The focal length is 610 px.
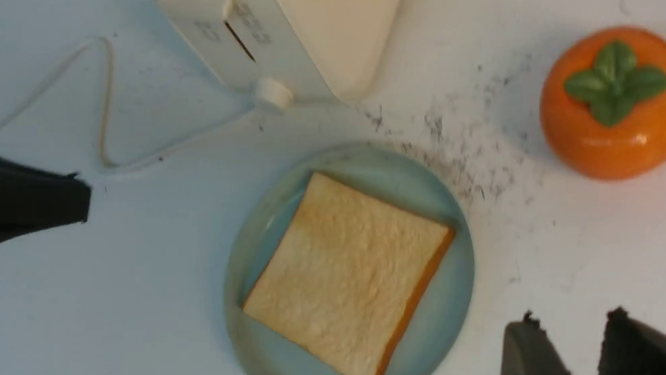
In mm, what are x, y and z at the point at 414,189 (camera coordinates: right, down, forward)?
(58, 2, 431)

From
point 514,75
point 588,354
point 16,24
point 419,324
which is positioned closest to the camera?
point 588,354

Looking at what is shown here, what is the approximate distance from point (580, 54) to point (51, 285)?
18.85 inches

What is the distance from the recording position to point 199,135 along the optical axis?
545mm

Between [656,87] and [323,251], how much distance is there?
0.750ft

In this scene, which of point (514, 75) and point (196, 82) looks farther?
point (196, 82)

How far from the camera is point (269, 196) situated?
484mm

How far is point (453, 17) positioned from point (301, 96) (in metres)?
0.135

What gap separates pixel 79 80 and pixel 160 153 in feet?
0.591

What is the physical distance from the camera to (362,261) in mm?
416

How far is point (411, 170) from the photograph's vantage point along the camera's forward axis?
433 millimetres

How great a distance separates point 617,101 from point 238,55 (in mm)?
251

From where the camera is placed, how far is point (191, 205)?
528mm

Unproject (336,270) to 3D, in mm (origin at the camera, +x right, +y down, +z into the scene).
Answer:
(3, 58, 423)

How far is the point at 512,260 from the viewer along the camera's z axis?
393 mm

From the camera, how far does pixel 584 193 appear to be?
0.391 m

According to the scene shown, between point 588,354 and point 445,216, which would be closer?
point 588,354

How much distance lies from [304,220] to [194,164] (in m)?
0.147

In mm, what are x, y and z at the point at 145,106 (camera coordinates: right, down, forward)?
(-183, -79, 603)

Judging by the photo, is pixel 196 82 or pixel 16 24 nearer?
pixel 196 82

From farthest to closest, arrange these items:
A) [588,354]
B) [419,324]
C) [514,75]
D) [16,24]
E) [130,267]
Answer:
[16,24] → [130,267] → [514,75] → [419,324] → [588,354]

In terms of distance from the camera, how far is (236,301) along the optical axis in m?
0.460

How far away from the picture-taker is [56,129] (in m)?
0.649
